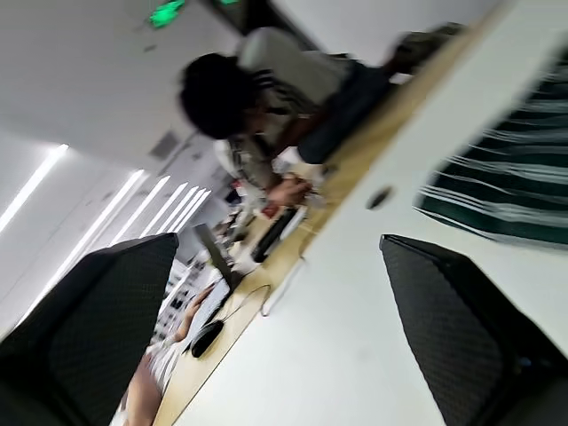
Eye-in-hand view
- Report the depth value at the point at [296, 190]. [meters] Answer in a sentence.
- It's roughly 0.832 meters from the lens.
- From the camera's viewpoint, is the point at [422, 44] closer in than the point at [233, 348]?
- nope
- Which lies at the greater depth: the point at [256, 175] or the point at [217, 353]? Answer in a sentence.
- That would be the point at [256, 175].
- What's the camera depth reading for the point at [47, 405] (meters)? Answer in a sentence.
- It's roughly 0.047 meters from the lens.
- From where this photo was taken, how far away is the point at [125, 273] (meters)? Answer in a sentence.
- That's 0.067 meters.
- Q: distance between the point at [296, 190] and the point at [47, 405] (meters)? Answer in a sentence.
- I'd say 0.802 meters.
